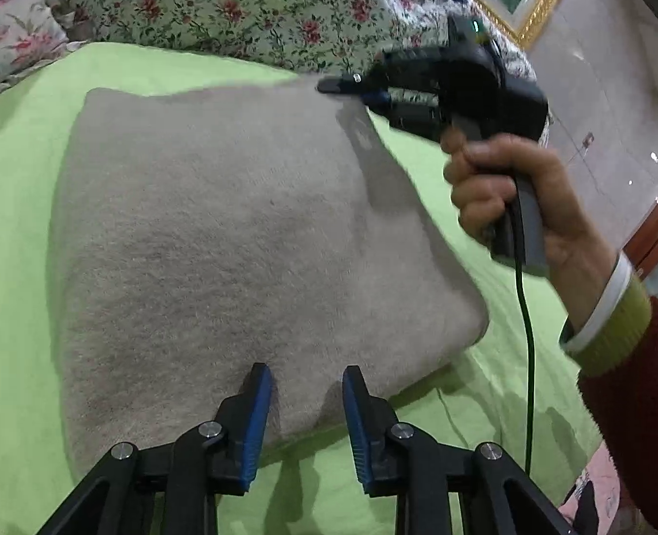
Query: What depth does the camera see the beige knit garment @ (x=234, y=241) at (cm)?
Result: About 14.0 centimetres.
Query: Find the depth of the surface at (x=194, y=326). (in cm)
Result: It's 11.7 centimetres away.
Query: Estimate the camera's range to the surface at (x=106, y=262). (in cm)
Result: The camera is 11.0 centimetres from the surface at (x=106, y=262).
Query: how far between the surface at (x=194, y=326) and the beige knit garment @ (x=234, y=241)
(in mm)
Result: It's about 45 millimetres.
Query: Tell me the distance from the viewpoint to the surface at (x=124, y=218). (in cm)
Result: Looks like 12.3 centimetres.
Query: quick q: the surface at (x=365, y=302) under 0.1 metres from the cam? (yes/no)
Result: No.
